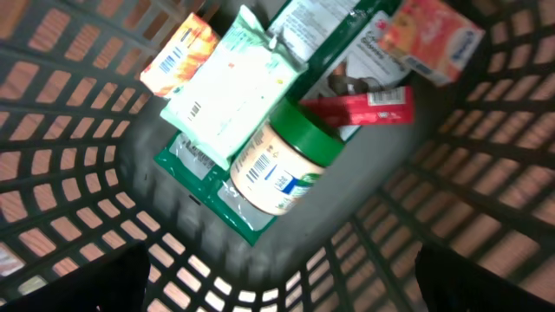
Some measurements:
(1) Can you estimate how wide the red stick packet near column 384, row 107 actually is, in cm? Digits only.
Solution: 2.6
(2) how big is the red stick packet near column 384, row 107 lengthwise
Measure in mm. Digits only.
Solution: 94
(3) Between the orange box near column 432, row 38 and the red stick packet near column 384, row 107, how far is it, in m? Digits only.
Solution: 0.070
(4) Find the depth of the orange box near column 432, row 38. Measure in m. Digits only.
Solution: 0.242
